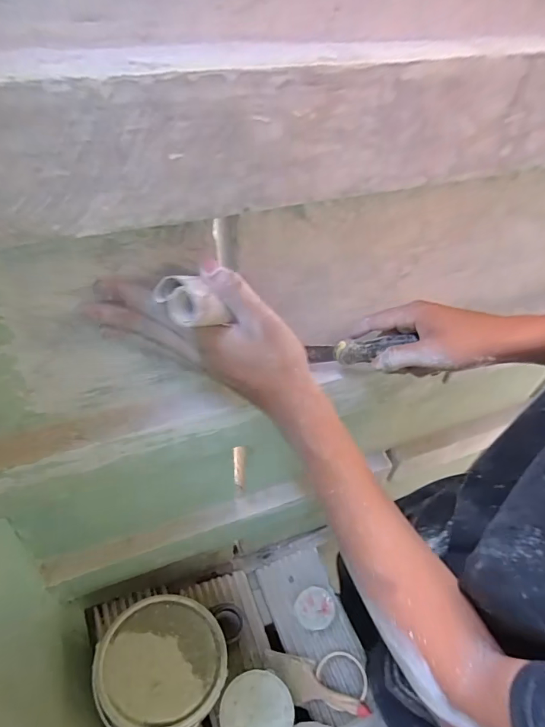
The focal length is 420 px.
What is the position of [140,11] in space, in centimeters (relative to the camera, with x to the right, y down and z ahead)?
(-7.1, -17.8, 26.0)

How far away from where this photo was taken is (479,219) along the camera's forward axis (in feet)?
1.573

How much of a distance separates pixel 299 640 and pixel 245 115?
85.3 cm

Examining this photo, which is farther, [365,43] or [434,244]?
[434,244]

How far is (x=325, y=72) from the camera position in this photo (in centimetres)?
27.9

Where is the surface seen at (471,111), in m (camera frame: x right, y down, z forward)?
(0.138, -0.167, 0.337)

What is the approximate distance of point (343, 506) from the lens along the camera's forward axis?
312 mm

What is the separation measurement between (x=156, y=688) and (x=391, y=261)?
616 mm

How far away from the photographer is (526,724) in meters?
0.191

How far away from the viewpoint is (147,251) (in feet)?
1.134

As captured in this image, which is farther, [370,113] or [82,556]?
[82,556]

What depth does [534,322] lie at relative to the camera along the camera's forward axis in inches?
15.51

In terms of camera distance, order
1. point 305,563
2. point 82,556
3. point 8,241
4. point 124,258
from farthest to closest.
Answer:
1. point 305,563
2. point 82,556
3. point 124,258
4. point 8,241

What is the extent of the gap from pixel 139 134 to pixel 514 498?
322 mm

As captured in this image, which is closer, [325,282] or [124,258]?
[124,258]

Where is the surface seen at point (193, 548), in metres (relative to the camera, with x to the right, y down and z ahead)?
(-0.133, 0.315, 0.648)

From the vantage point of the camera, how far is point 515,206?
49.0cm

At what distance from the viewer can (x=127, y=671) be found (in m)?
0.512

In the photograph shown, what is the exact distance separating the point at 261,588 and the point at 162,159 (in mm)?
825

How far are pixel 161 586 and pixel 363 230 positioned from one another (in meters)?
0.750

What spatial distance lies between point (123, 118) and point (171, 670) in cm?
62.9

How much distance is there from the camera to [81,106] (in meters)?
0.237

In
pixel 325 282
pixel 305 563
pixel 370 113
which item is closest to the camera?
pixel 370 113
